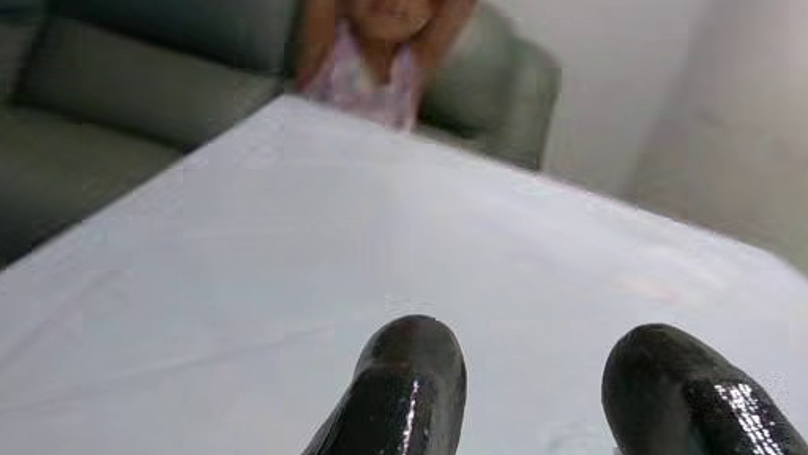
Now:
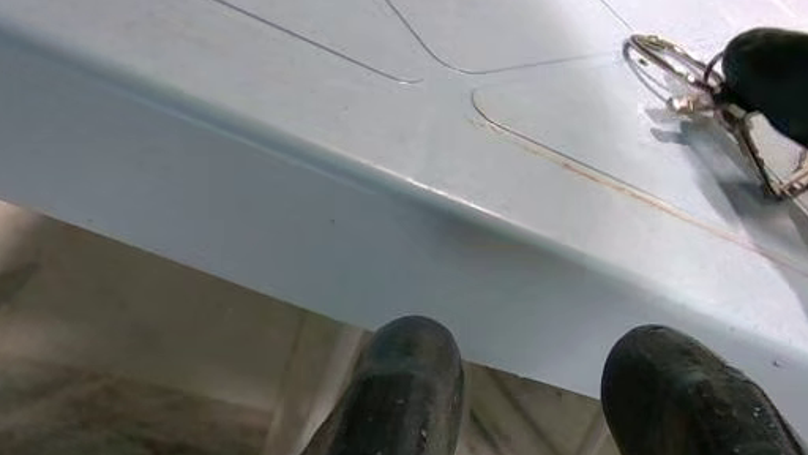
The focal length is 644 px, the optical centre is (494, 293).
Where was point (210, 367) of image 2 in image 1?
out of view
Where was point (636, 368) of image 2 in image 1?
on the gripper
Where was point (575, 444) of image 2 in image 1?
out of view
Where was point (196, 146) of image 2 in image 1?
out of view
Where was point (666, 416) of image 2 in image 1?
on the gripper
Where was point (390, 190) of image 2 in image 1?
out of view
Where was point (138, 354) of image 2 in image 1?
out of view
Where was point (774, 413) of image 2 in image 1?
on the gripper
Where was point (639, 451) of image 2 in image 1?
on the gripper
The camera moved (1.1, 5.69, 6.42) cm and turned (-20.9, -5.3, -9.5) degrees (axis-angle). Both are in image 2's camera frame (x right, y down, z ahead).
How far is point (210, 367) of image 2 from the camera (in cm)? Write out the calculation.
Same point in image 1: out of view, so can't triangulate
Depth by eye ≈ 86.7 cm
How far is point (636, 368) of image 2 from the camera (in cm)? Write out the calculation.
Same point in image 1: it moves with the camera, so can't triangulate
Depth by eye ≈ 9.2 cm
